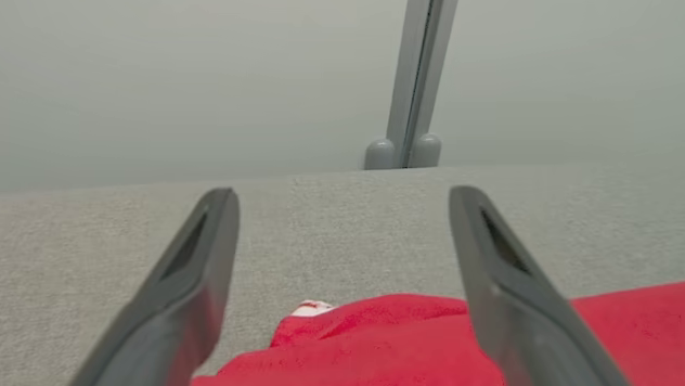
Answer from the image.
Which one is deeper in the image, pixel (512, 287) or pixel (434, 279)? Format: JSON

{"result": "pixel (434, 279)"}

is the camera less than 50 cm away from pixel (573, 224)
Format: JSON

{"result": true}

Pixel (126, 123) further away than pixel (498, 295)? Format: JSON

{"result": true}

